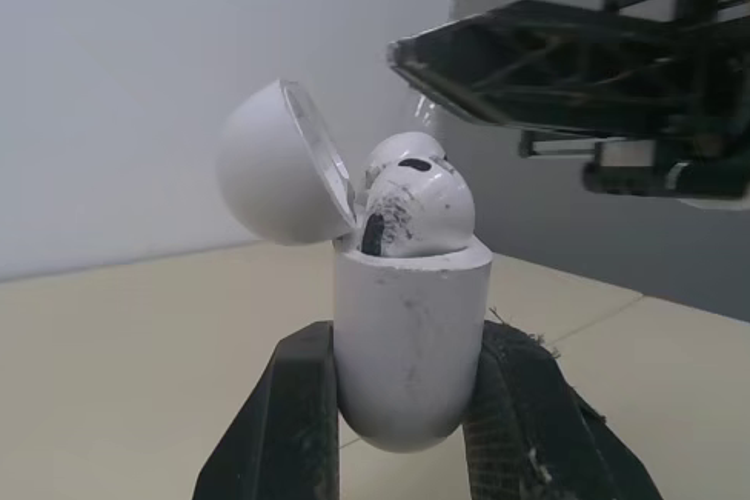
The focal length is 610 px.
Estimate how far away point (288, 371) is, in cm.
7.8
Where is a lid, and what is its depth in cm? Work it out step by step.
Position in the image: (285, 188)
Opposite edges: (246, 102), (313, 242)
Size in the image = √((313 − 246)² + (242 − 102)²) = 155 px
Actual size ≈ 1.9 cm
Depth = focal length × actual size / size in the image = 610 × 1.9 / 155 = 7.5 cm
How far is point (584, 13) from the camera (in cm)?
12.8
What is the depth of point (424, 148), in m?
0.083
